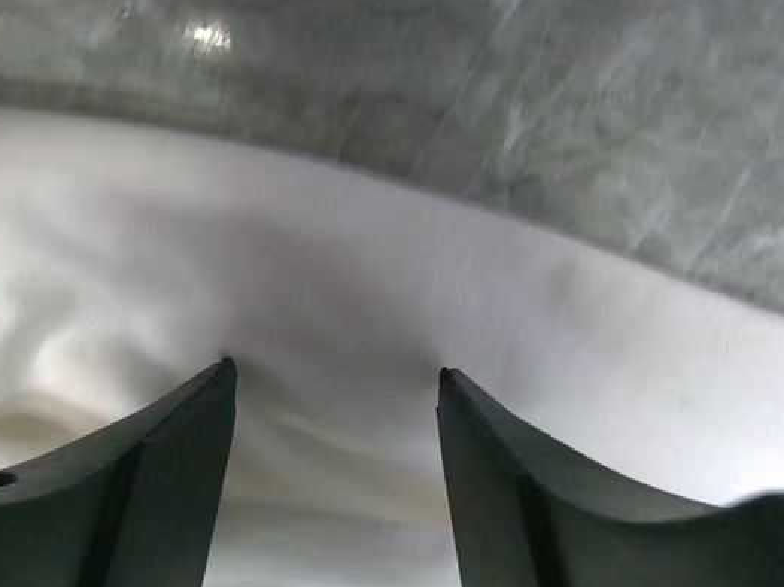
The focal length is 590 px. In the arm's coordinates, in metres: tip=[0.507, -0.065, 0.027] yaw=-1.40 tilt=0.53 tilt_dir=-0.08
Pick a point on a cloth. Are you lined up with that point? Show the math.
Cloth: at (78, 261)
Where the gripper would land: (333, 369)
Error right in the picture ≈ -0.057 m
Error up in the picture ≈ 0.032 m
Picture right, in the arm's axes = (cos(yaw), sin(yaw)) = (cos(-1.40), sin(-1.40)) = (0.170, -0.985)
Picture up, in the arm's axes = (-sin(yaw), cos(yaw)) = (0.985, 0.170)
Move = error right × picture right + error up × picture up = -0.057 × (0.170, -0.985) + 0.032 × (0.985, 0.170) = (0.022, 0.062) m
Goal = tip + move = (0.507, -0.065) + (0.022, 0.062) = (0.529, -0.003) m
Length of the move = √(0.022² + 0.062²) = 0.066 m
Lined up (within 0.02 m)? 0.066 ≥ 0.02, so no
